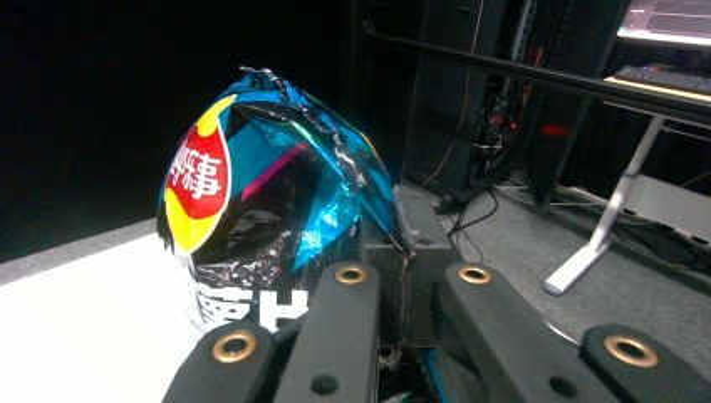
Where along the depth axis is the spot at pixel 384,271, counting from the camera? 0.3 ft
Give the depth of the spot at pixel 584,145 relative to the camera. 5.6 ft
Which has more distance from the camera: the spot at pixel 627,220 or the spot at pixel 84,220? the spot at pixel 627,220
